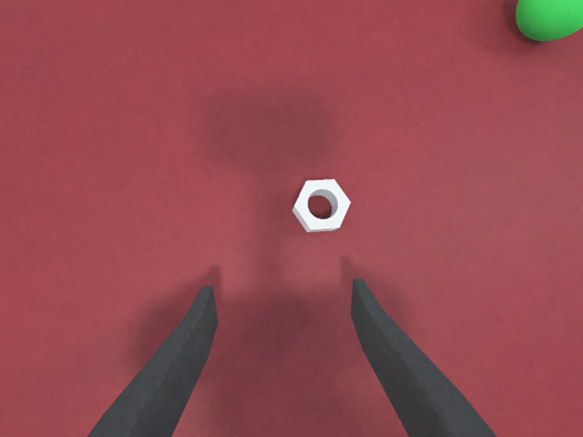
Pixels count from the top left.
What is the distance between the camera and the nut @ 332,196? -> Approximately 150 mm.
Depth-wise, which is further back, the surface at 37,280 or the surface at 504,18? -> Farther: the surface at 504,18
Determine the distance from the surface at 37,280 to the nut @ 332,196. -> Looks like 155 mm.
What's the depth to the surface at 71,178? -> I'd say 149 mm.
How far away from the viewer does the surface at 82,77 sit? -> It's 158 mm away.
How far from the camera would you say the surface at 134,406 is? -> That's 73 mm.
